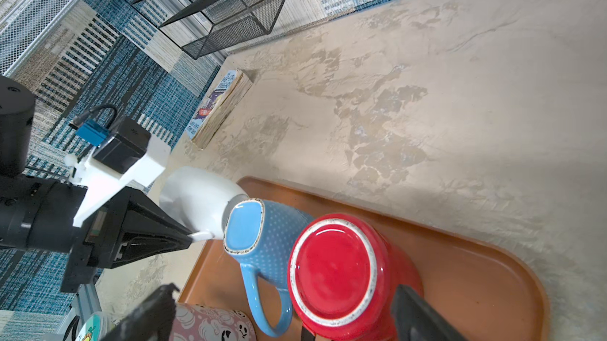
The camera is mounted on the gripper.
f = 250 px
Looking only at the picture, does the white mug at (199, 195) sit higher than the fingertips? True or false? True.
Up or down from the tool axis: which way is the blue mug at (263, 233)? In the gripper's own frame, the vertical direction toward the blue mug at (263, 233) is down.
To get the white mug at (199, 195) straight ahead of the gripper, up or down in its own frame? To aim directly at the white mug at (199, 195), the end effector must shift, in its own frame, down.
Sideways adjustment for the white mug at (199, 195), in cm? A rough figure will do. Roughly 10 centimetres left for the white mug at (199, 195).
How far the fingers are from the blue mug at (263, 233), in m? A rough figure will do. My estimate: 0.12 metres.
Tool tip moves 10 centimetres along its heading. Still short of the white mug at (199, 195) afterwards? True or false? true
